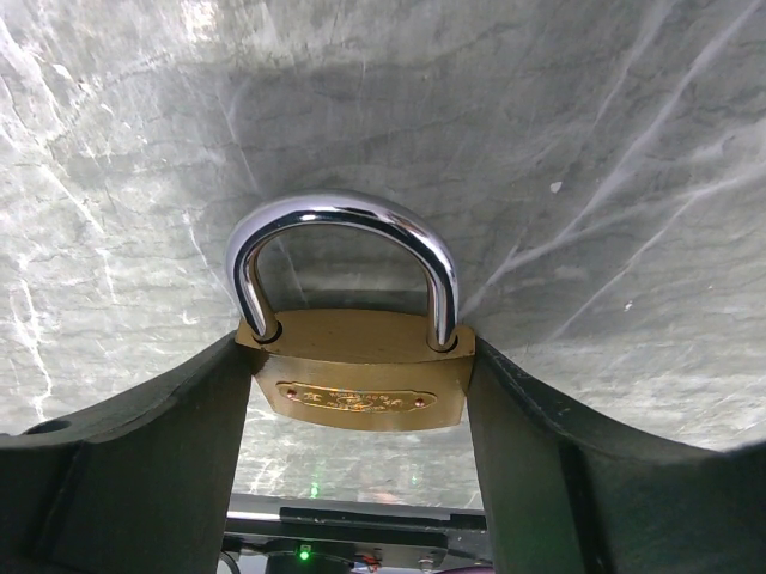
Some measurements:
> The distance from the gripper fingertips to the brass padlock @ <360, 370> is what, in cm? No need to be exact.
approx. 2 cm
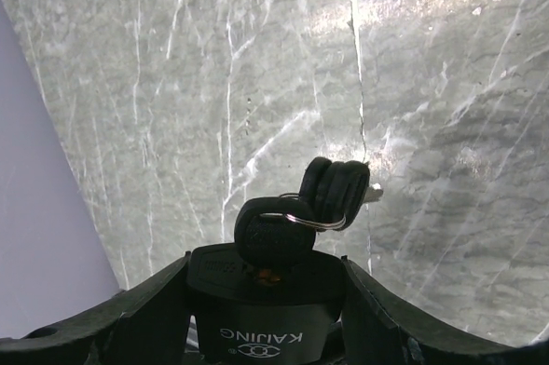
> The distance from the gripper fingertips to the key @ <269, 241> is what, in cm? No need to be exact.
approx. 3 cm
